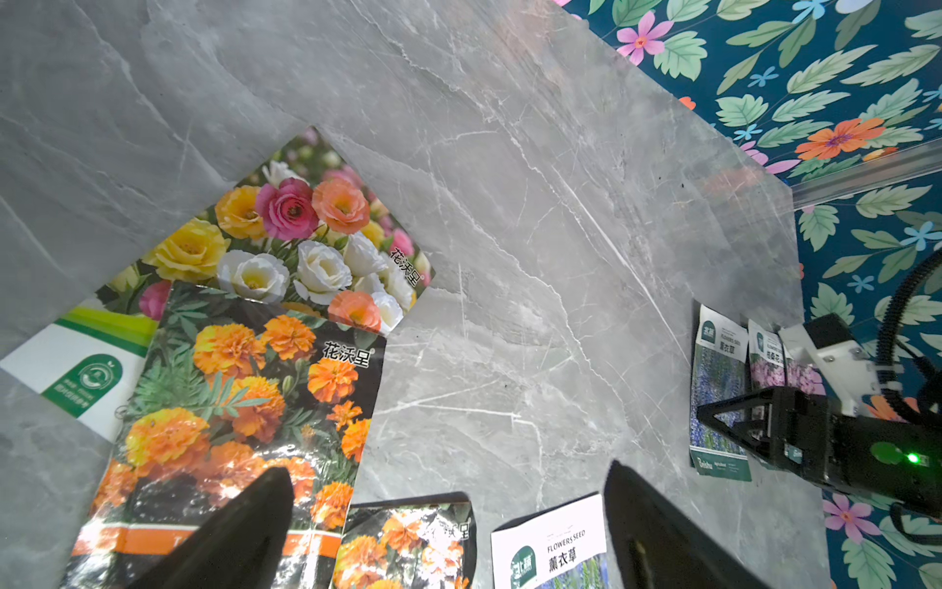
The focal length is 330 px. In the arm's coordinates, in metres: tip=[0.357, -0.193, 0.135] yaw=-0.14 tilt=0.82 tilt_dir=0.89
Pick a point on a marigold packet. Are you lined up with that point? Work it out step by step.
Marigold packet: at (253, 395)
Where the gripper would land if lowered vertically: (363, 426)
Error right in the image ≈ -0.057 m
Error up in the image ≈ 0.018 m
Image right, in the arm's axes = (cos(yaw), sin(yaw)) = (cos(-0.14), sin(-0.14)) = (0.990, -0.140)
Image up, in the arm's axes = (-sin(yaw), cos(yaw)) = (0.140, 0.990)
Move = error right × image right + error up × image up = -0.057 × (0.990, -0.140) + 0.018 × (0.140, 0.990) = (-0.054, 0.026) m
New position = tip + move = (0.357, -0.193) + (-0.054, 0.026) = (0.303, -0.167) m
Distance to move = √((-0.054)² + 0.026²) = 0.060 m
Lined up (within 0.02 m)? 0.060 ≥ 0.02, so no
